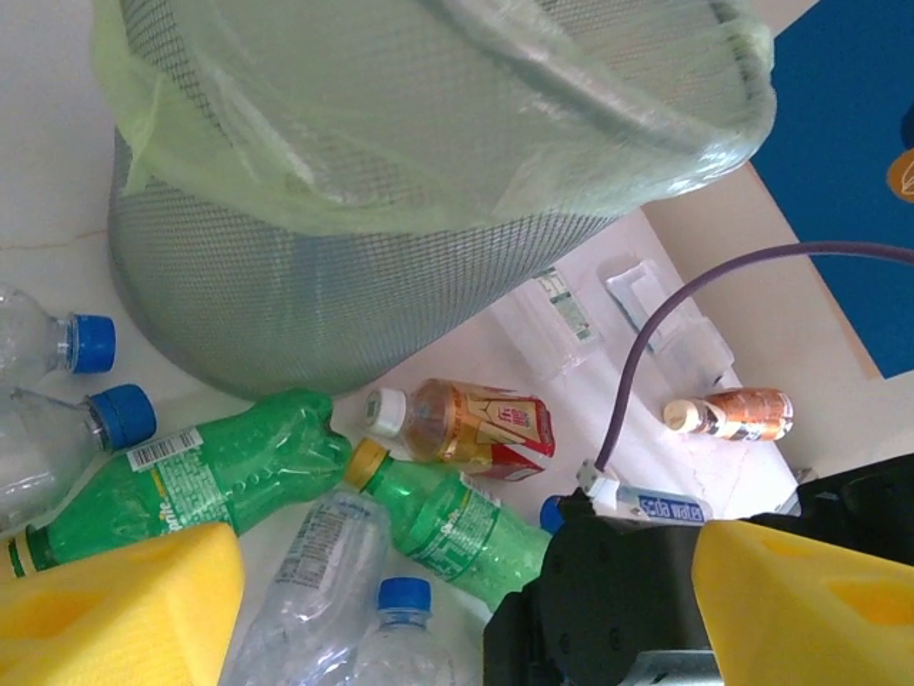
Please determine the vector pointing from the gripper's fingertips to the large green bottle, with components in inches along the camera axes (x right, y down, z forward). (-4.5, 1.1, 6.5)
